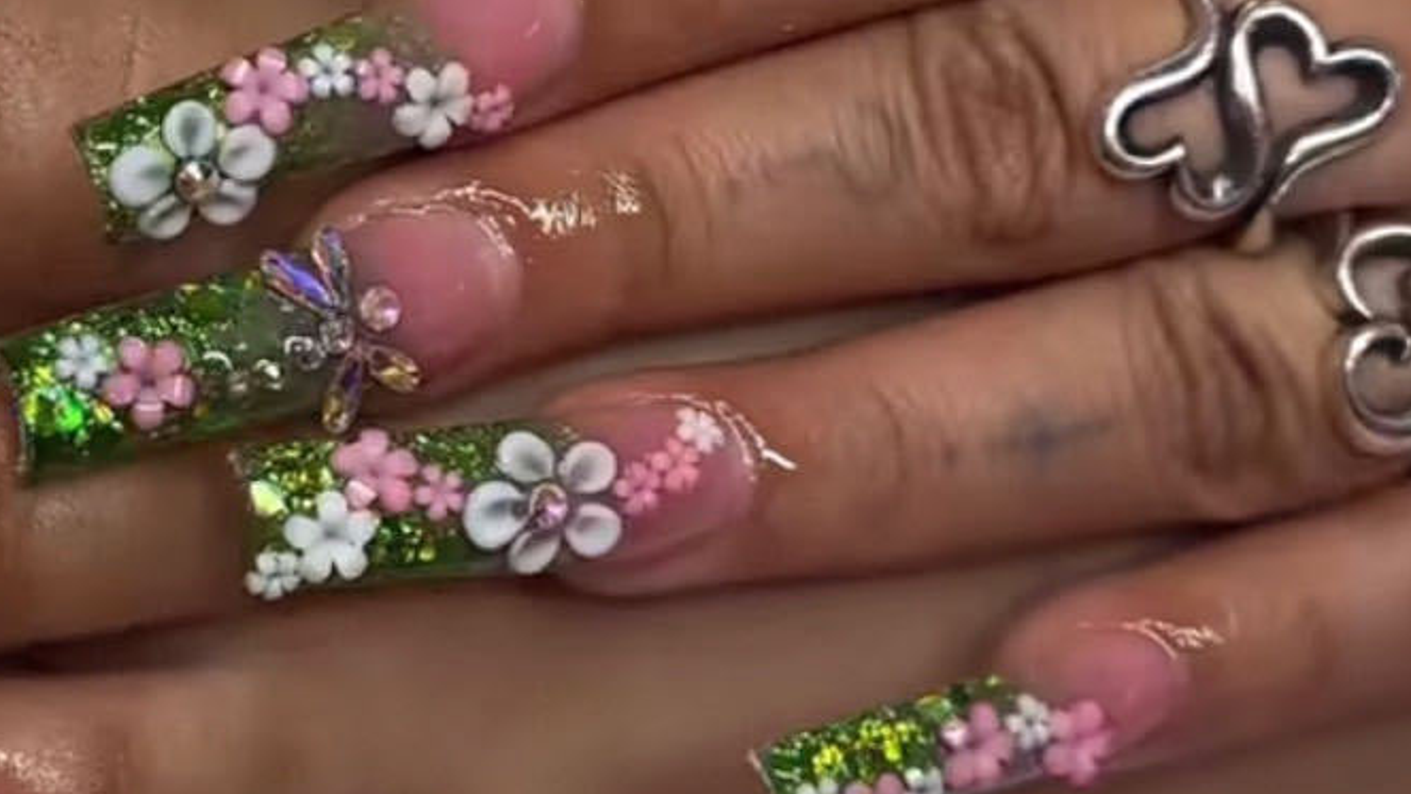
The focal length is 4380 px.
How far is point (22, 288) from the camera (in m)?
0.34
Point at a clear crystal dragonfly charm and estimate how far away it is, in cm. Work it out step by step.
Pixel: (339, 328)
Edges: (305, 254), (360, 418)
Apparent size = √((360 − 305)² + (418 − 254)²) = 173 px
Actual size ≈ 1.3 cm
Distance = focal length × actual size / apparent size = 4380 × 1.3 / 173 = 32.9 cm
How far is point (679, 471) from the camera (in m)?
0.34
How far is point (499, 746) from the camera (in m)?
0.35
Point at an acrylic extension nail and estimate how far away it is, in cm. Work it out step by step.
Pixel: (333, 98)
Edges: (98, 186), (575, 3)
Apparent size = √((575 − 98)² + (186 − 3)²) = 511 px
Actual size ≈ 3.8 cm
Distance = focal length × actual size / apparent size = 4380 × 3.8 / 511 = 32.6 cm
